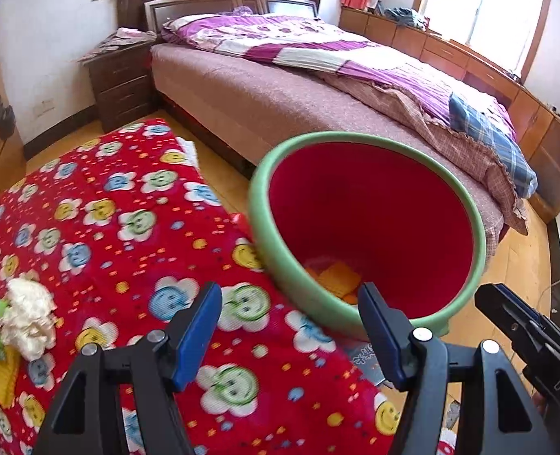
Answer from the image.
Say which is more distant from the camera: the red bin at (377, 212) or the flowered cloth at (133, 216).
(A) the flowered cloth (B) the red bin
B
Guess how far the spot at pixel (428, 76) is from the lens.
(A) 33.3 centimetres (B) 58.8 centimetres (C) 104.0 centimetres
C
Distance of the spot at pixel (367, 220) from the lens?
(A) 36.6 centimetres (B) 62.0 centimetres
A
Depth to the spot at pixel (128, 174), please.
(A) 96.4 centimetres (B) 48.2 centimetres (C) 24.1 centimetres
C
